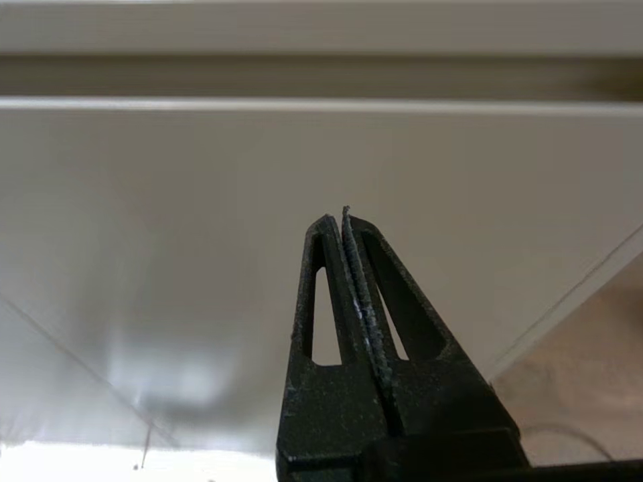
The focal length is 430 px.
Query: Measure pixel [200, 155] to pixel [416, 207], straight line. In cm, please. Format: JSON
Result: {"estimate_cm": 14.5}
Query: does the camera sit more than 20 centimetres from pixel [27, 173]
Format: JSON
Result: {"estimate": true}
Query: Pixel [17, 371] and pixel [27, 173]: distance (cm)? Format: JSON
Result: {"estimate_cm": 47.3}
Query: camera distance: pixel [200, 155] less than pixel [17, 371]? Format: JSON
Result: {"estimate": true}
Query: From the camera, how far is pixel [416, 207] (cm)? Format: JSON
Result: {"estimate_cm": 29.5}
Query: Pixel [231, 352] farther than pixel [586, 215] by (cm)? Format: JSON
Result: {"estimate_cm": 20.7}
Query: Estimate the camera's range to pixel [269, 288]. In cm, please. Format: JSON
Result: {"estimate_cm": 38.6}
